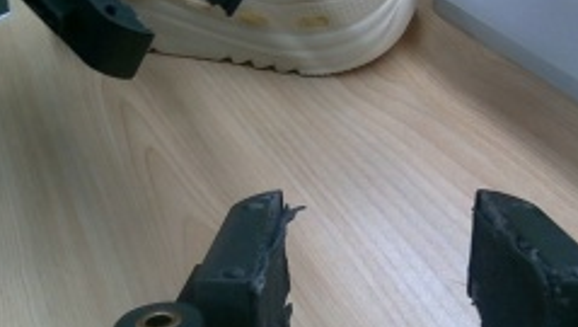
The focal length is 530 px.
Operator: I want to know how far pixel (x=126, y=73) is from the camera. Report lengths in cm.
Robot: About 16.2 centimeters from the camera.
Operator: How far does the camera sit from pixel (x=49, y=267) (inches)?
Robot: It's about 10.2 inches away.
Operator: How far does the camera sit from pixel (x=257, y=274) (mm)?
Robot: 71 millimeters.
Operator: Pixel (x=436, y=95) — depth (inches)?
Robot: About 10.6 inches.
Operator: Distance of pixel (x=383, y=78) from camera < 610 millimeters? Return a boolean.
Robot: True
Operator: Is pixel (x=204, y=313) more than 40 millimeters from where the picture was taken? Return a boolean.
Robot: True
